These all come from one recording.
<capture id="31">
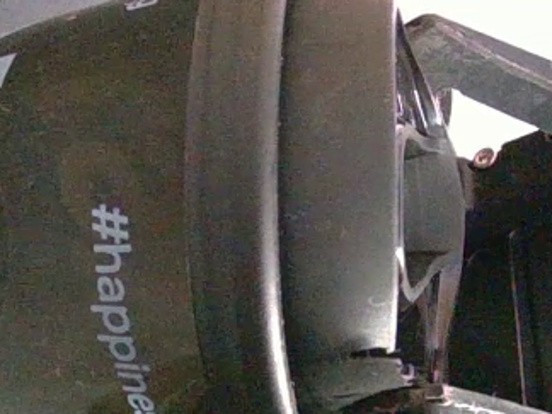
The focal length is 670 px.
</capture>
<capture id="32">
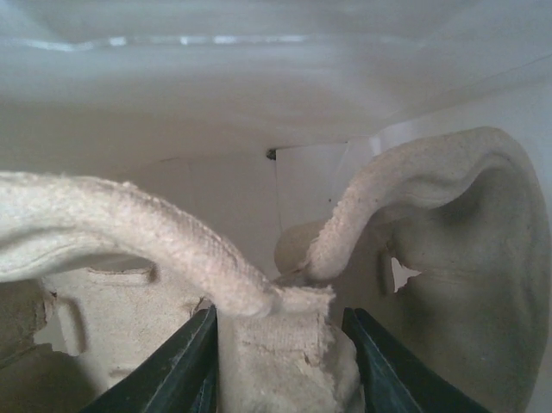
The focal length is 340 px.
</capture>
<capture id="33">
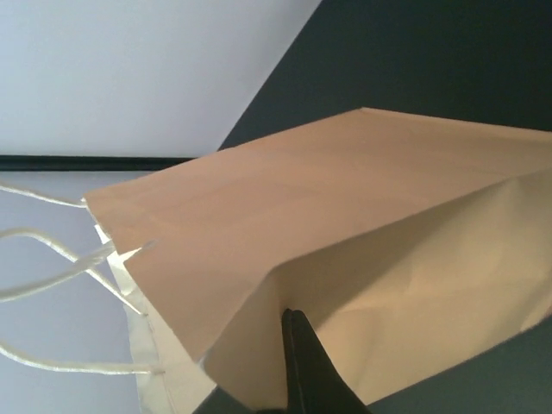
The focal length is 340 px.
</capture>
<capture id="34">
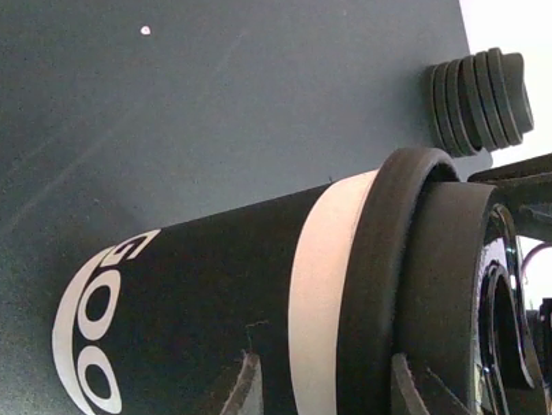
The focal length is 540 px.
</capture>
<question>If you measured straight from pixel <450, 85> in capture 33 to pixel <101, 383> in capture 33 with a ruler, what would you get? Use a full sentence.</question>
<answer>distance from pixel <450, 85> in capture 33 to pixel <101, 383> in capture 33 is roughly 82.6 centimetres</answer>
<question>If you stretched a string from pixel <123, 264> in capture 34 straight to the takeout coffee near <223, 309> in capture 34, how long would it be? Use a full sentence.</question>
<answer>In the real scene, pixel <123, 264> in capture 34 and the takeout coffee near <223, 309> in capture 34 are separated by 5.0 centimetres, point to point.</answer>
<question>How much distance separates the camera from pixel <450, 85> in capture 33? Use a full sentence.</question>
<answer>The camera sees pixel <450, 85> in capture 33 at a depth of 34.9 centimetres.</answer>
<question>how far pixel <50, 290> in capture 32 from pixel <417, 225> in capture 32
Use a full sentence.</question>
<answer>Measured point to point, pixel <50, 290> in capture 32 and pixel <417, 225> in capture 32 are 14.4 centimetres apart.</answer>
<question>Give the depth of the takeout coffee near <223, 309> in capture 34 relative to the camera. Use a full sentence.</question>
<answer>Looking through the camera, the takeout coffee near <223, 309> in capture 34 is about 11.5 centimetres away.</answer>
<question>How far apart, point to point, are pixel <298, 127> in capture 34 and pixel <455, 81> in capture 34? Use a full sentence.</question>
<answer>Taking depth into account, pixel <298, 127> in capture 34 and pixel <455, 81> in capture 34 are 22.6 centimetres apart.</answer>
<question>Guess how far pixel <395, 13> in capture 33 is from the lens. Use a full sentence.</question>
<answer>The distance between the lens and pixel <395, 13> in capture 33 is 40.2 centimetres.</answer>
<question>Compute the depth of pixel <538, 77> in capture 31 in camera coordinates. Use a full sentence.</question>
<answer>Pixel <538, 77> in capture 31 appears at a camera distance of 12.7 centimetres.</answer>
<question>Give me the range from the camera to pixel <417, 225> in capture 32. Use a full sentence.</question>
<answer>From where the picture was taken, pixel <417, 225> in capture 32 is about 12.6 centimetres away.</answer>
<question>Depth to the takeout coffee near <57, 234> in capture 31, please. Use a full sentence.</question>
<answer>Along the camera's viewing axis, the takeout coffee near <57, 234> in capture 31 is 8.0 centimetres out.</answer>
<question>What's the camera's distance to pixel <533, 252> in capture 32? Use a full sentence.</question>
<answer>The camera's distance to pixel <533, 252> in capture 32 comes out to 10.9 centimetres.</answer>
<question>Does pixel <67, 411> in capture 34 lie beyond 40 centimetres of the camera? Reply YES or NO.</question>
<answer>NO.</answer>
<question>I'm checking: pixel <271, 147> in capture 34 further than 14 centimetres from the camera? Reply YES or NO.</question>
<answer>YES.</answer>
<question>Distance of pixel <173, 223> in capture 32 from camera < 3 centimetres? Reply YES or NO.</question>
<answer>NO.</answer>
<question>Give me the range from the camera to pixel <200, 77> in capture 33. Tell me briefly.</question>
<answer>The depth of pixel <200, 77> in capture 33 is 65.1 centimetres.</answer>
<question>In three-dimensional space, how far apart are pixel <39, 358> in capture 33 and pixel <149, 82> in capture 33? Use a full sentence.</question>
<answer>A straight line from pixel <39, 358> in capture 33 to pixel <149, 82> in capture 33 would be 59.2 centimetres long.</answer>
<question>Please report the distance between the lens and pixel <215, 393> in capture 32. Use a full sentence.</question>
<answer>The range from the camera to pixel <215, 393> in capture 32 is 8.4 centimetres.</answer>
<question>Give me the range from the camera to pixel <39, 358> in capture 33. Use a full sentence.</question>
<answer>Relative to the camera, pixel <39, 358> in capture 33 sits at a depth of 67.4 centimetres.</answer>
